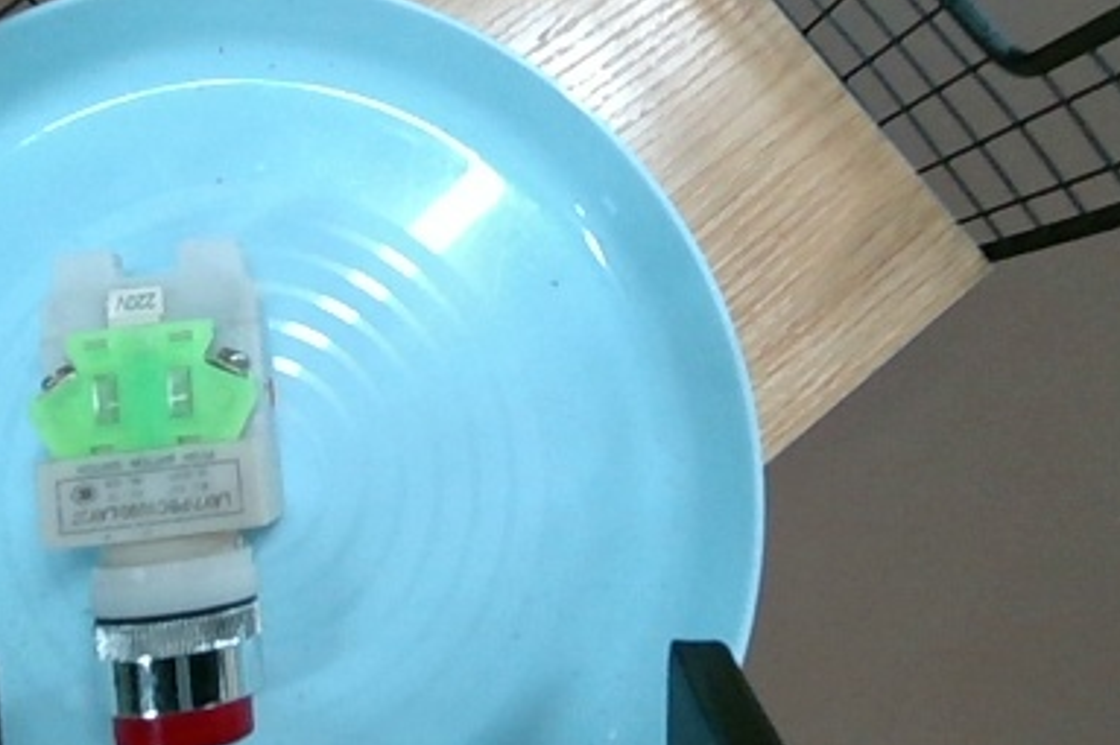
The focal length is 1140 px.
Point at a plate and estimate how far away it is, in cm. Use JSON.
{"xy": [516, 419], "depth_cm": 21.6}
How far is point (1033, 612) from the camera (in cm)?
38.7
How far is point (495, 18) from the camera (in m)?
0.23
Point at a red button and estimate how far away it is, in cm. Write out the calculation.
Location: (173, 734)
Endpoints: (115, 741), (254, 720)
Size in pixels = sqrt((254 - 115)^2 + (741 - 720)^2) = 141 px
Physical size ≈ 2.3 cm
Distance from the camera = focal length * physical size / size in pixels = 1140 * 2.3 / 141 = 18.6 cm
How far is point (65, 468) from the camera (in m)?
0.18
